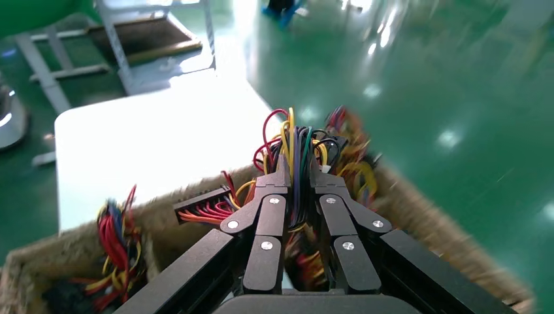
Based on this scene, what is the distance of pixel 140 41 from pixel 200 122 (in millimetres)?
1175

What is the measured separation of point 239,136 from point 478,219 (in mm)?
1071

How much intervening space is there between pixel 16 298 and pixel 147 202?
0.12m

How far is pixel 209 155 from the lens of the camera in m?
0.72

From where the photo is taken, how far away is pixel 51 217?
122.9 centimetres

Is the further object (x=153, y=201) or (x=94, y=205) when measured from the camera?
(x=94, y=205)

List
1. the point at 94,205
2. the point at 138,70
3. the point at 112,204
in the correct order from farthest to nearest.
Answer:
the point at 138,70 > the point at 94,205 > the point at 112,204

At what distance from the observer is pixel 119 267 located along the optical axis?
251 millimetres

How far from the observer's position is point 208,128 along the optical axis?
79.6cm

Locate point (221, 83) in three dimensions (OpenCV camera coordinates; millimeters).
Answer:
(-194, -258, 957)

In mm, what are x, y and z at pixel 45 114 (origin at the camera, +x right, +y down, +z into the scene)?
(-1424, -277, 1720)

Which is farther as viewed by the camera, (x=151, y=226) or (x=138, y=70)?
(x=138, y=70)

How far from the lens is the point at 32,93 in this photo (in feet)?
6.18

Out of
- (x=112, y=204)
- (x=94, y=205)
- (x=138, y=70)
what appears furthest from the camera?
(x=138, y=70)

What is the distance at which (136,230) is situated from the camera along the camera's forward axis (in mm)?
283

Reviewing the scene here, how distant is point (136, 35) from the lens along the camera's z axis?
5.619 ft

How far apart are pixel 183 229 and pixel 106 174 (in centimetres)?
45.3

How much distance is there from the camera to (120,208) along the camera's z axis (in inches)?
10.26

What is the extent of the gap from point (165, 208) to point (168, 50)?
1.54 m

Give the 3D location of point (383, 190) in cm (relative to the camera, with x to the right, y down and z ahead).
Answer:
(12.9, 3.7, 35.1)

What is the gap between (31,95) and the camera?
1.87 m

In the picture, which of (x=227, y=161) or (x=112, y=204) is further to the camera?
(x=227, y=161)

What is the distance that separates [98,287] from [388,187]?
324 millimetres
